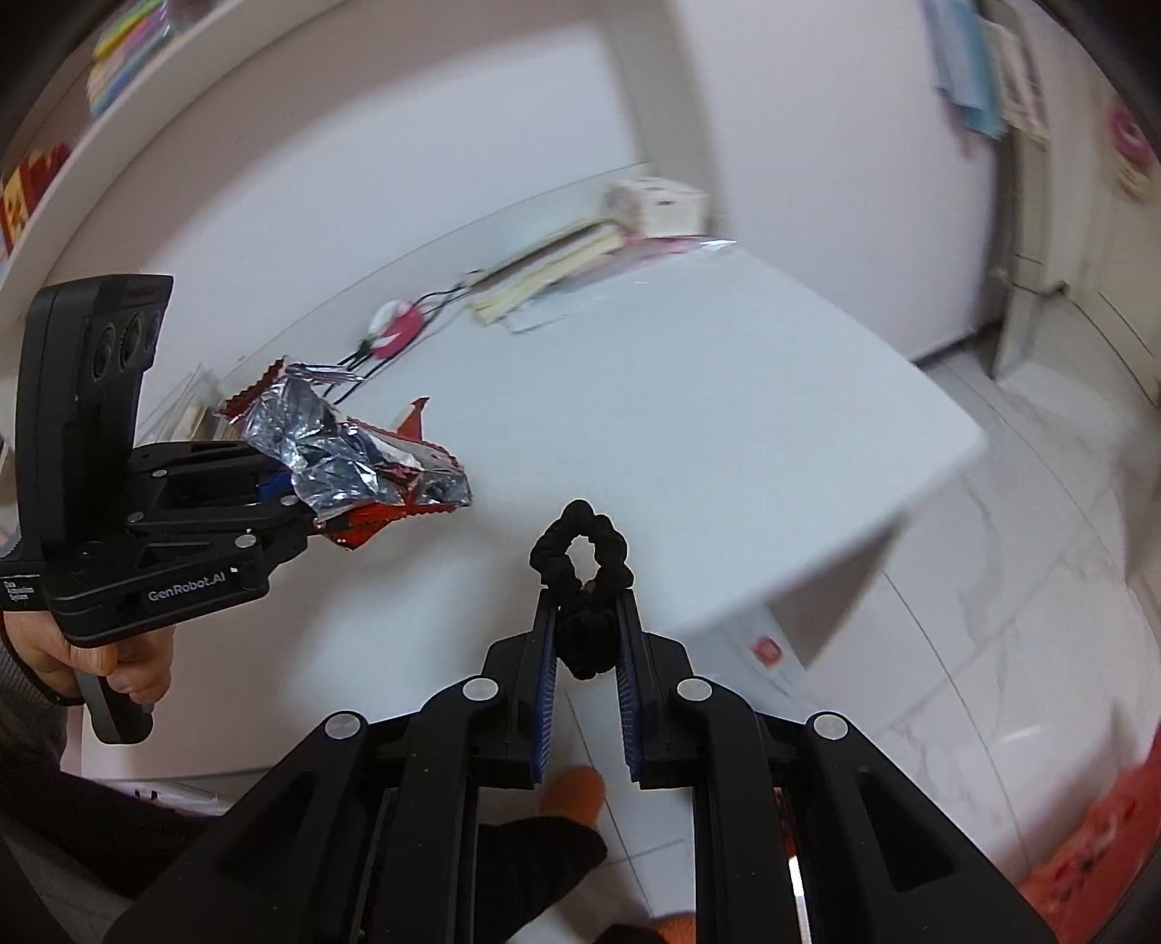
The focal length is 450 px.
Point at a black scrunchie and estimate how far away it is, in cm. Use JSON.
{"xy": [586, 637], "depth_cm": 11.7}
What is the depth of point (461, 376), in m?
0.47
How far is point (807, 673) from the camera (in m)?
0.80
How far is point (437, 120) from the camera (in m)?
0.43
